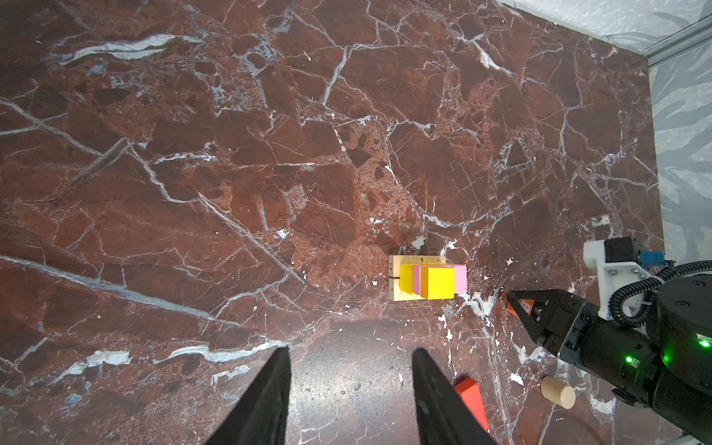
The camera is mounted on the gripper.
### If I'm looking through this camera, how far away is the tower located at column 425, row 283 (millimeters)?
Somewhere near 251mm.

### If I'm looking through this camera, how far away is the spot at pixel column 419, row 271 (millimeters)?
Somewhere near 261mm.

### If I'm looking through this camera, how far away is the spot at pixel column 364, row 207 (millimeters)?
Somewhere near 312mm.

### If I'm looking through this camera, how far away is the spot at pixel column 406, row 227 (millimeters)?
Somewhere near 328mm.

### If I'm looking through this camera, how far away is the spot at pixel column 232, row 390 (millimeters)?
Somewhere near 255mm.

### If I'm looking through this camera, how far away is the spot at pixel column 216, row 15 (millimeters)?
Somewhere near 277mm.

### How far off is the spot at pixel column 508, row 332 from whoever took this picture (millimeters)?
The spot at pixel column 508, row 332 sits about 366mm away.

